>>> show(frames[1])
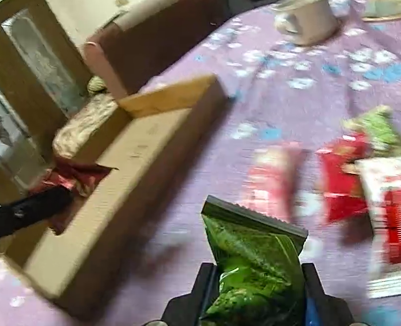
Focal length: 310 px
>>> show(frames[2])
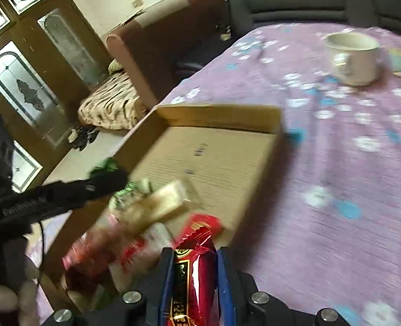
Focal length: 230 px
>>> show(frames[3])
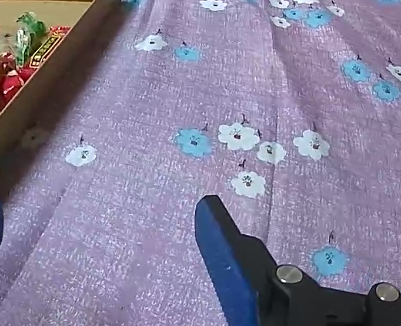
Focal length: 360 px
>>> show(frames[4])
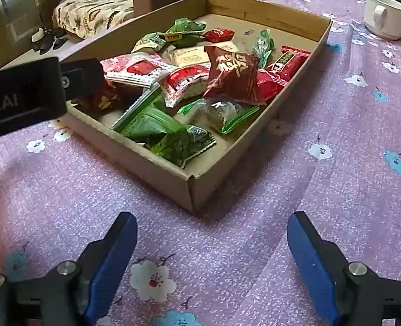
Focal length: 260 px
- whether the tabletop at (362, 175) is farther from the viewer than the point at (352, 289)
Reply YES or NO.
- YES
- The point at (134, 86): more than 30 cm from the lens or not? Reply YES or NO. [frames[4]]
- NO
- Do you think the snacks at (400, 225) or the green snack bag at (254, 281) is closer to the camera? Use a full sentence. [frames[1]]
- Of the snacks at (400, 225) and the green snack bag at (254, 281), the shallower in depth is the green snack bag.
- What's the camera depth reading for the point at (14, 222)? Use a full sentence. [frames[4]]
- By my estimate, the point at (14, 222) is 14.9 cm from the camera.
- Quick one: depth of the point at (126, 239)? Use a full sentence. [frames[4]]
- Seen from the camera, the point at (126, 239) lies at a depth of 10.6 cm.
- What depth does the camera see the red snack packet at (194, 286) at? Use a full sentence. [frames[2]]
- Along the camera's viewing axis, the red snack packet at (194, 286) is 9.1 cm out.
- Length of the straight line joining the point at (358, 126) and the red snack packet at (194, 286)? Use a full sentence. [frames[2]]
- In the real scene, the point at (358, 126) and the red snack packet at (194, 286) are separated by 24.4 cm, point to point.
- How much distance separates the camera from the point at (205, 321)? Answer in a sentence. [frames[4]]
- The distance from the camera to the point at (205, 321) comes out to 11.5 cm.
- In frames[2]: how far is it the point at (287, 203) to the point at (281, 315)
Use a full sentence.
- From the point at (287, 203) to the point at (281, 315) it is 14.6 cm.
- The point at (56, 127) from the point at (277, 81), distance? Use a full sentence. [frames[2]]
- The segment joining the point at (56, 127) and the point at (277, 81) has a length of 301.1 cm.
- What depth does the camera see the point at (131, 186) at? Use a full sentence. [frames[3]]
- The z-distance from the camera to the point at (131, 186) is 20.4 cm.
